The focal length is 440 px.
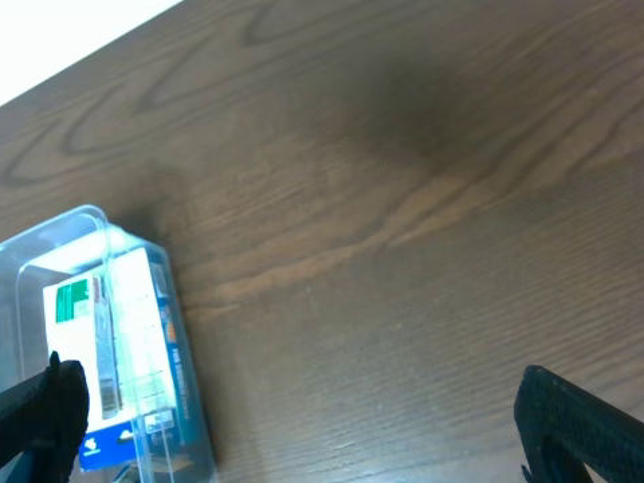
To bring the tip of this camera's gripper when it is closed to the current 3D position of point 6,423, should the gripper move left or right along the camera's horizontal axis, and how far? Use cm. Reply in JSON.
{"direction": "left", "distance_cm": 4.7}

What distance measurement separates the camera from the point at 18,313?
359 millimetres

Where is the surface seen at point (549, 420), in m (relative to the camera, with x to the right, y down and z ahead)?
(0.044, 0.034, 0.085)

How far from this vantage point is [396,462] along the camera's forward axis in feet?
1.06

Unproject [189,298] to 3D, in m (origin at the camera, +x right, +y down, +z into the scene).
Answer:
(-0.122, 0.053, 0.397)

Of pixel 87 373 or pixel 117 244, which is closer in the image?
pixel 87 373

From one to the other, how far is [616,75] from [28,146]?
591 mm

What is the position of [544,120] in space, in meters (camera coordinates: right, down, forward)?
(0.174, -0.096, 0.349)

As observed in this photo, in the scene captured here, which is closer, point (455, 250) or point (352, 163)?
point (455, 250)

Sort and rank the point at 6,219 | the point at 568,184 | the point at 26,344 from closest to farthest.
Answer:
1. the point at 568,184
2. the point at 26,344
3. the point at 6,219

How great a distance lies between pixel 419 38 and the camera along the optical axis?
39.2 cm

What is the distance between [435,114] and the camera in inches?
14.68

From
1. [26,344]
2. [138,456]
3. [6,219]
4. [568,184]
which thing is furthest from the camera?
[6,219]

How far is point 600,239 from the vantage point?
32.1 centimetres

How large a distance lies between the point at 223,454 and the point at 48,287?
0.683 feet

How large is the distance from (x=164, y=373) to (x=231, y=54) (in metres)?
0.32

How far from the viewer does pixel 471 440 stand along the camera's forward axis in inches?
12.39

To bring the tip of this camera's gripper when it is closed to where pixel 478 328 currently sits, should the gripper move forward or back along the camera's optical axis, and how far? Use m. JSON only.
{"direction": "forward", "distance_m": 0.235}

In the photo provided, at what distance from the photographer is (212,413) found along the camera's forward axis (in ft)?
1.21

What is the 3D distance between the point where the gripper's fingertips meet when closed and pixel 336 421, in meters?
0.27

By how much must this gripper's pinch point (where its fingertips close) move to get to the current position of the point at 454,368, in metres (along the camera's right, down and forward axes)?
(0.103, 0.060, 0.233)

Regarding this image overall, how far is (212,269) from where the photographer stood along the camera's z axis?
0.40m

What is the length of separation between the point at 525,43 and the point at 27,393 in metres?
0.41

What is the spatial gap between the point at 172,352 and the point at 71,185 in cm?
23.7

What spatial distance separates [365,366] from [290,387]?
64 mm

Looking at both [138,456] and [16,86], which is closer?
[138,456]

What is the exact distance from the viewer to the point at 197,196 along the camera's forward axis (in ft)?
1.37
